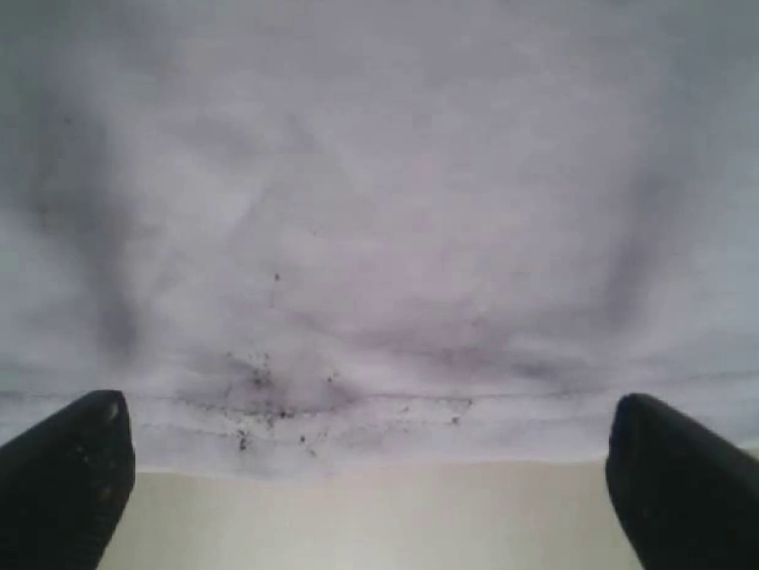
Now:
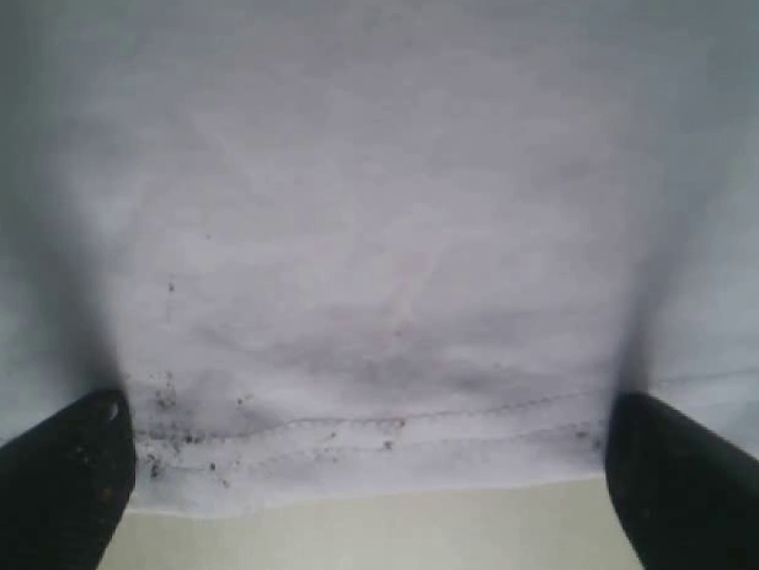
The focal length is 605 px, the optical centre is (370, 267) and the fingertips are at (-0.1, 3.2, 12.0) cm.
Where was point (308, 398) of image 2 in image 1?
[389, 377]
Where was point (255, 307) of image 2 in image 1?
[350, 296]
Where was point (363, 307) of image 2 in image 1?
[445, 299]
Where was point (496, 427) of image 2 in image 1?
[554, 410]
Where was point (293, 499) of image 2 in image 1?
[368, 465]
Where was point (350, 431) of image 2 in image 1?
[422, 406]
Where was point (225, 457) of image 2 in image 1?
[314, 430]
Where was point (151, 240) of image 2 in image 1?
[263, 233]
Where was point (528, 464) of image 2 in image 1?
[580, 443]
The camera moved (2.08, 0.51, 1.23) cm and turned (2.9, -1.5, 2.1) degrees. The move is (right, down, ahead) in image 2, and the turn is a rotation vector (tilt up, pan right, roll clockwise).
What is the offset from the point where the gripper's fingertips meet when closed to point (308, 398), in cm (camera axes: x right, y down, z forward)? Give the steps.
Same point in image 1: (389, 377)
Lens distortion: small
With the camera's turn undone = (389, 377) rotated by (-2.9, 1.5, -2.1) degrees = (410, 408)
Disparity in x = 410 - 308 = 102 px
Pixels from centre = 410 - 370 = 40 px
Depth = (focal length · move right - pixels from centre · move ahead) / disparity = (605 · 2.08 - 40 · 1.23) / 102 = (1258.4 - 49.2) / 102 = 1209.2 / 102 = 11.9 cm
Right of the camera = (x - centre x) · depth / focal length = (308 - 370) · 11.9 / 605 = -1.2 cm
Down from the camera = (y - centre y) · depth / focal length = (398 - 267) · 11.9 / 605 = 2.6 cm
From the fingertips = (right, down, depth) - fingertips = (-1.2, 2.6, 11.9) - (-0.1, 3.2, 12.0) = (-1.1, -0.6, -0.1) cm
Between the fingers? yes
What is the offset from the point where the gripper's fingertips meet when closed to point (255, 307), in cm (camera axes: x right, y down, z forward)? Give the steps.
Same point in image 1: (350, 296)
Lens distortion: small
With the camera's turn undone = (350, 296) rotated by (-2.9, 1.5, -2.1) degrees = (367, 327)
Disparity in x = 367 - 255 = 112 px
Pixels from centre = 367 - 370 = -3 px
Depth = (focal length · move right - pixels from centre · move ahead) / disparity = (605 · 2.08 - (-3) · 1.23) / 112 = (1258.4 - (-3.69)) / 112 = 1262.09 / 112 = 11.3 cm
Right of the camera = (x - centre x) · depth / focal length = (255 - 370) · 11.3 / 605 = -2.1 cm
Down from the camera = (y - centre y) · depth / focal length = (307 - 267) · 11.3 / 605 = 0.7 cm
From the fingertips = (right, down, depth) - fingertips = (-2.1, 0.7, 11.3) - (-0.1, 3.2, 12.0) = (-2.0, -2.5, -0.7) cm
Between the fingers? no
